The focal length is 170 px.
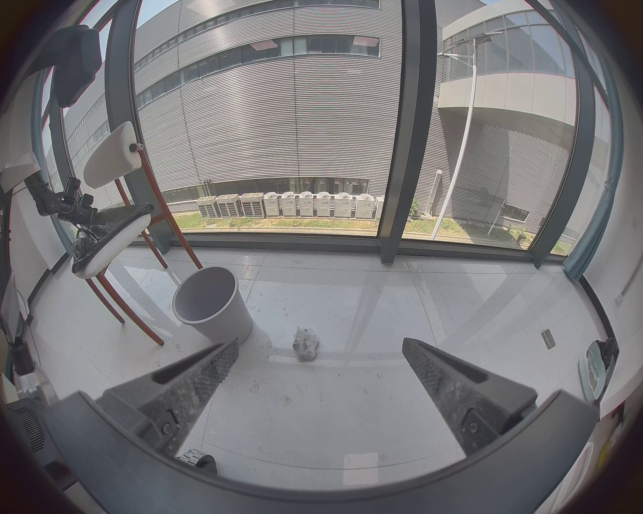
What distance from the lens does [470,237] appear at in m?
0.911

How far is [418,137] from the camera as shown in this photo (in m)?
0.508

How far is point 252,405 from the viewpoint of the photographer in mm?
419

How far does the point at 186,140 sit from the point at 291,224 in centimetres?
75.7

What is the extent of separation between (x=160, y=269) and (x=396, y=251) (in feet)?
4.629

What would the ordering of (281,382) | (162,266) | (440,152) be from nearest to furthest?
(281,382) < (440,152) < (162,266)

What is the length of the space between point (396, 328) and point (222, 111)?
1.219 metres

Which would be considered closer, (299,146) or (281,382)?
(281,382)

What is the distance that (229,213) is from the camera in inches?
37.46

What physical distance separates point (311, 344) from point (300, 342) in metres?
0.038

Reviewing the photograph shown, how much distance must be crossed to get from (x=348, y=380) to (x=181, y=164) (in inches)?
51.37

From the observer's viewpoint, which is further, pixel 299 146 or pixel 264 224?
pixel 264 224

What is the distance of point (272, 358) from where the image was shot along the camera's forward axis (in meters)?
0.545

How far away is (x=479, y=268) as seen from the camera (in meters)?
0.870

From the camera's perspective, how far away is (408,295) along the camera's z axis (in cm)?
74.7

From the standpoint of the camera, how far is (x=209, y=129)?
0.640 meters

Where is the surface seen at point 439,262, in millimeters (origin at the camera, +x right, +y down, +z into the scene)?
(714, 29, 916)

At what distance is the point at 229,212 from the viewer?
94.8 centimetres

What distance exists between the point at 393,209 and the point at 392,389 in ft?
2.370

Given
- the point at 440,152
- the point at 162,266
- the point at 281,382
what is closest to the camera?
the point at 281,382

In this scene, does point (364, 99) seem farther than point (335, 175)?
No

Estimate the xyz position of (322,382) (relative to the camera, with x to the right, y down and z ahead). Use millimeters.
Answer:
(7, 404, 488)

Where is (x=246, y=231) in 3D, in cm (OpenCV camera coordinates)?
(-45.8, -16.0, 103.0)
